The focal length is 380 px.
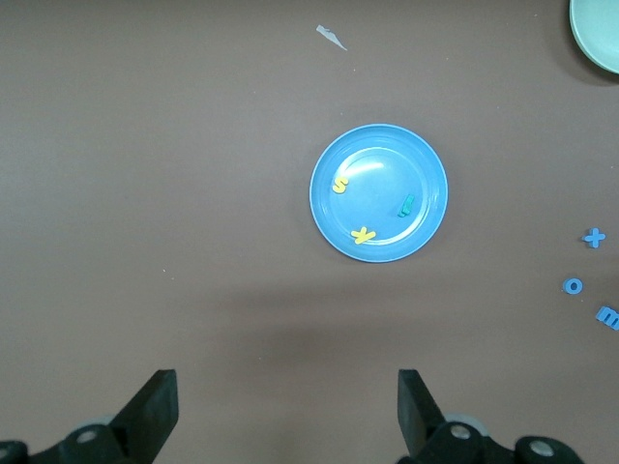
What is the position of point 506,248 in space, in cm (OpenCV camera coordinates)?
(29.3, 1.9, 56.4)

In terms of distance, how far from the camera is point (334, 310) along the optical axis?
0.576 m

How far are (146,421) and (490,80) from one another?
59.7 cm

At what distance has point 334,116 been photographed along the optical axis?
551 millimetres

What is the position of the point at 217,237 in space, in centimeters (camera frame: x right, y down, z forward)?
(-14.5, 0.2, 56.9)

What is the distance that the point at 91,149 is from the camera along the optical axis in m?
0.560

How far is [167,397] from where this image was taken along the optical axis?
140 millimetres

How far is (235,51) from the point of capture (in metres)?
0.543

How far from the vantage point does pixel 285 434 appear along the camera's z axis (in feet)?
1.954

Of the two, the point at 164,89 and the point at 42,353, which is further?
the point at 42,353

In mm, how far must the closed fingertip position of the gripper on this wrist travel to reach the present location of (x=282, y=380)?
456

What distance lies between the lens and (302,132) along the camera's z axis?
55.4 cm

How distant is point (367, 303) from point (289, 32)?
1.364 ft

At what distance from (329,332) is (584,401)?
0.414m

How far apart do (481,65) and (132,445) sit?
60.6 centimetres

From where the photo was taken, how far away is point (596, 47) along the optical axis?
1.686 feet

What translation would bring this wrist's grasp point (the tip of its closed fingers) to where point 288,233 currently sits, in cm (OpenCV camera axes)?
(-2.6, -6.7, 40.3)

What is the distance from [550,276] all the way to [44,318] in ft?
2.584

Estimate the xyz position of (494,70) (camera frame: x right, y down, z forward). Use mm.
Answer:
(264, -241, 538)

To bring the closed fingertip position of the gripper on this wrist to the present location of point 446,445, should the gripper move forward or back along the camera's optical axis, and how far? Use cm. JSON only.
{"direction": "back", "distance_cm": 6.5}

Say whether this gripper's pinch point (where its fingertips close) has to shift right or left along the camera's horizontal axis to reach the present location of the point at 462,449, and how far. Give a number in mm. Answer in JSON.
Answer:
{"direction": "right", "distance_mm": 50}

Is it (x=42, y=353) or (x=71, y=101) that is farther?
(x=42, y=353)

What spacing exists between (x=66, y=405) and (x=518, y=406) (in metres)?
0.721

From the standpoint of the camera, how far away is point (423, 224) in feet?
1.801
